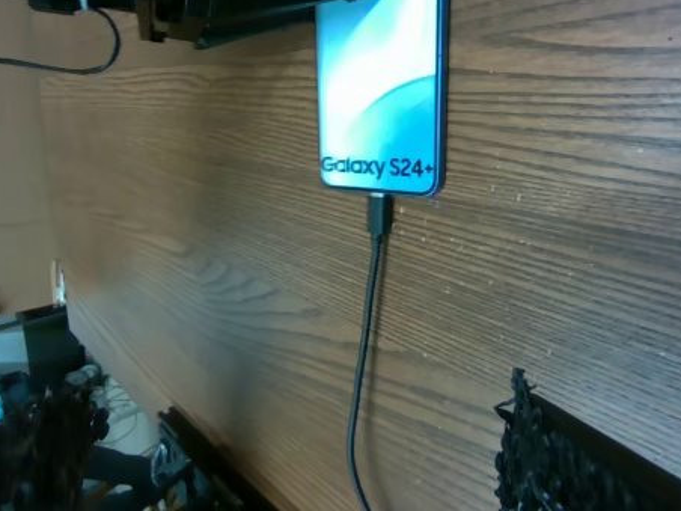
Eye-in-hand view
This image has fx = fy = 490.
I need to move sideways to line up with the phone at <381, 30>, and the move is 4 centimetres right.
For the jaws to point directly at the phone at <381, 30>, the camera frame direction is up.
To be level with the phone at <381, 30>, the gripper must still advance 19 centimetres.
